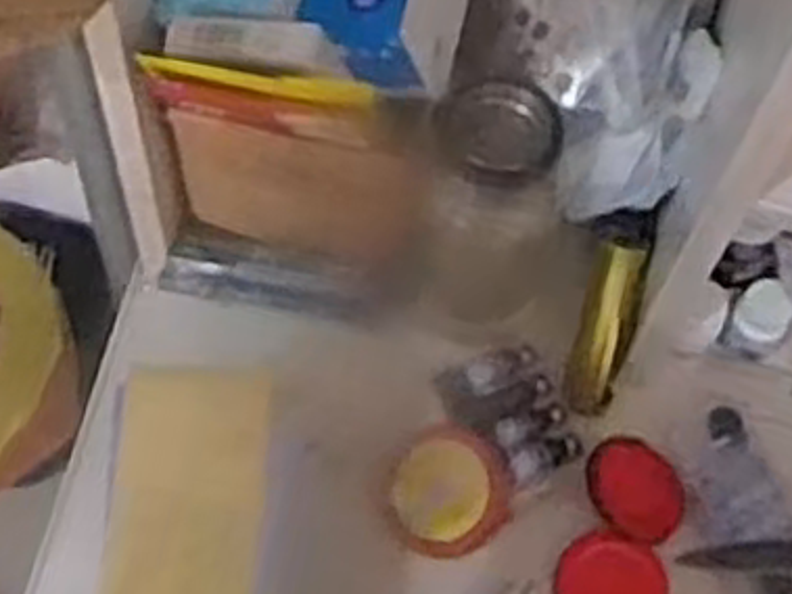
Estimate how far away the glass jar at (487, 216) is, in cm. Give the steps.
Endpoints: (496, 79), (490, 323)
True size ≈ 13.9 cm
Apparent size = √((496 - 490)² + (323 - 79)²) = 244 px
Focal length ≈ 1430 px
Depth = focal length · true size / apparent size = 1430 · 13.9 / 244 = 81.5 cm
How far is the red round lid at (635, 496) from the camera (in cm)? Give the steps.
Endpoints: (637, 437), (637, 542)
True size ≈ 6.0 cm
Apparent size = 542 - 437 = 105 px
Depth = focal length · true size / apparent size = 1430 · 6.0 / 105 = 81.7 cm
